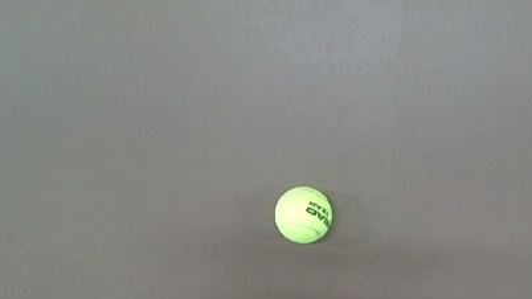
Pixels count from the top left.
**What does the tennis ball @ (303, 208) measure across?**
Maybe 2.5 inches.

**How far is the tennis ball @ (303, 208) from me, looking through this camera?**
Its depth is about 22.4 inches.

